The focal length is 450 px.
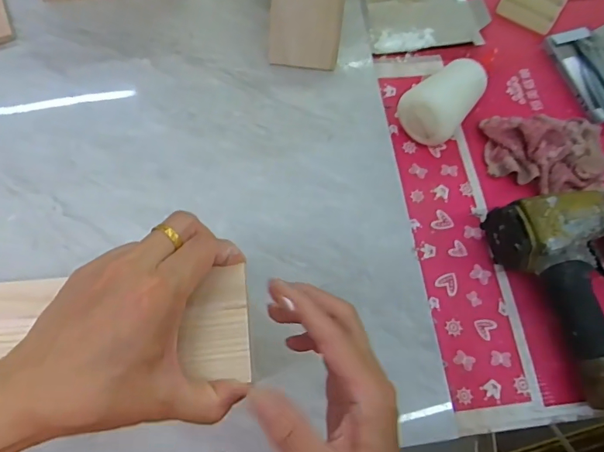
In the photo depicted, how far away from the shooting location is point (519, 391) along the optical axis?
41.4cm

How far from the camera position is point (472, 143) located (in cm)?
51.0

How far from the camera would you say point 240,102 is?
0.487m

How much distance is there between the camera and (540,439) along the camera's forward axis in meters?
1.022

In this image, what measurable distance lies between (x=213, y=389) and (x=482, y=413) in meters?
0.266

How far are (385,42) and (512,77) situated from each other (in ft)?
0.524

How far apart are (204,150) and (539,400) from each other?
1.296 feet

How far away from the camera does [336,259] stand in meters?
0.431

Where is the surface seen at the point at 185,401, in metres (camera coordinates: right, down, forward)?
(-0.063, 0.096, 0.248)

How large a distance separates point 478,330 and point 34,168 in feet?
1.515

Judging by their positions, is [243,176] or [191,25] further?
[191,25]

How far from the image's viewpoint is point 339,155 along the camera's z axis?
470 millimetres

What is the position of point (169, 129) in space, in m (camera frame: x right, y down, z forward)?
(-0.138, -0.100, 0.473)

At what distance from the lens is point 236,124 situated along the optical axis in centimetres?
47.6

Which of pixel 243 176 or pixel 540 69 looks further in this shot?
pixel 540 69

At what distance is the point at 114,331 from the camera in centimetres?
22.7

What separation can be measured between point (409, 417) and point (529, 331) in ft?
0.459

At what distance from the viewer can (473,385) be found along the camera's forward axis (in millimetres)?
414

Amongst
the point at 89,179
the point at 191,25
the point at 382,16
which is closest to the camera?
the point at 89,179

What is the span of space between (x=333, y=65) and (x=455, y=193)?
19.3 cm

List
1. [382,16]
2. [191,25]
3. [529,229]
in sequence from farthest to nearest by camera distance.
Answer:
[382,16] → [191,25] → [529,229]

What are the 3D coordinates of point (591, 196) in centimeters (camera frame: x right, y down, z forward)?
(26.6, -2.7, 41.6)
